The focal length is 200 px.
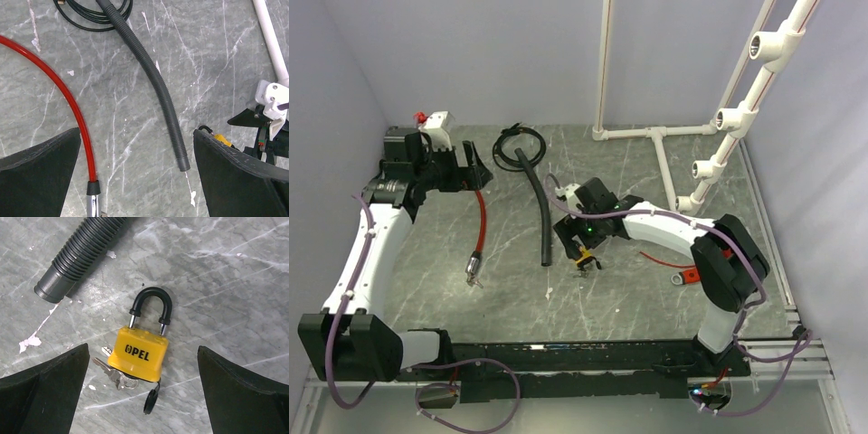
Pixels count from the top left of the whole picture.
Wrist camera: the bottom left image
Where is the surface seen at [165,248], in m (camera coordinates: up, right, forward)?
(0.064, 0.017, 0.161)

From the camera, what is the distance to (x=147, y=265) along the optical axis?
168 millimetres

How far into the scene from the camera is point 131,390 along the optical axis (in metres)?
0.212

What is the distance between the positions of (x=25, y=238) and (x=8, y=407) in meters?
0.166

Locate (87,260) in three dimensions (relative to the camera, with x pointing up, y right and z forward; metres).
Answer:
(0.052, -0.046, 0.158)

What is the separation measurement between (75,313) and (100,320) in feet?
0.082

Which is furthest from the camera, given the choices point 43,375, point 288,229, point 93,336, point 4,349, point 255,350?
point 4,349

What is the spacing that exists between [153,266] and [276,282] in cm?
10.1

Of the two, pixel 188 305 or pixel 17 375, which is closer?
pixel 17 375

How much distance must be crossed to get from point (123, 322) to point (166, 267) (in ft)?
0.214

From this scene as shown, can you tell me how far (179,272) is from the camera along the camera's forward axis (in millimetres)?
165

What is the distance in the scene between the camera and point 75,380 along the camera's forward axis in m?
0.123

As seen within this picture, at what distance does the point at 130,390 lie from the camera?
212mm

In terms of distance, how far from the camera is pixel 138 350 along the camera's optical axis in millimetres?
165

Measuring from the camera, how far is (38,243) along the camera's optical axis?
178 millimetres

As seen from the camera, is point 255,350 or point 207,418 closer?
point 255,350

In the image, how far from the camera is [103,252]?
0.171 m
